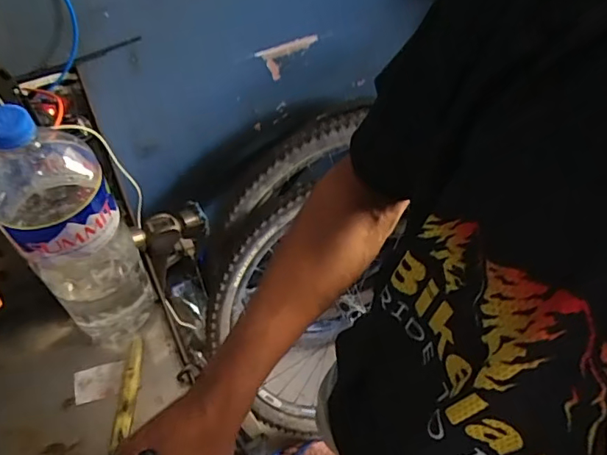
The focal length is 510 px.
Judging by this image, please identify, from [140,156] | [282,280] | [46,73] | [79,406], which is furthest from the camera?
[140,156]

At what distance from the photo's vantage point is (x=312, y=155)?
3.427ft

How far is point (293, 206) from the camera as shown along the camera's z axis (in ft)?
3.459

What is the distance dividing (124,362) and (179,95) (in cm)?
55.3

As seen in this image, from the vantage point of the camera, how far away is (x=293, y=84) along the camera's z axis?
42.07 inches

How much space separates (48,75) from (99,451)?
558 millimetres

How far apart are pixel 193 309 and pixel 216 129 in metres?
0.421

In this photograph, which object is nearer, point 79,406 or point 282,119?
point 79,406

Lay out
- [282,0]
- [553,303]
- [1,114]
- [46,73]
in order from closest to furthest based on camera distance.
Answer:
1. [553,303]
2. [1,114]
3. [46,73]
4. [282,0]

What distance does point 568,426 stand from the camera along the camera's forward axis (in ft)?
0.801

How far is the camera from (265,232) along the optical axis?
3.458ft

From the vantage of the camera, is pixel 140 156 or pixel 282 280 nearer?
pixel 282 280

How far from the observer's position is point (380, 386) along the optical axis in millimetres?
535

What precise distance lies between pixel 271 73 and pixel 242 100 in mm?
82

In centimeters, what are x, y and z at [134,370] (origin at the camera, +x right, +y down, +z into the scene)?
(-18.3, 15.4, 54.7)

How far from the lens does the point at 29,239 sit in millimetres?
379

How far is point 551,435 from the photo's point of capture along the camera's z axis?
0.840 feet

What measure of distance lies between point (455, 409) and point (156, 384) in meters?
0.360

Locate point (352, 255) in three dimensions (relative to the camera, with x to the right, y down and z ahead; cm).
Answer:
(4.3, 2.4, 44.7)

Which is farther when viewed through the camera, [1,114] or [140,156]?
[140,156]

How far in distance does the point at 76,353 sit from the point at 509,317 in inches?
18.86

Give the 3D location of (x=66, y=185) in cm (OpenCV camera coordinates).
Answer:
(-21.5, -3.8, 45.5)

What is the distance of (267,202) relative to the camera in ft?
3.514
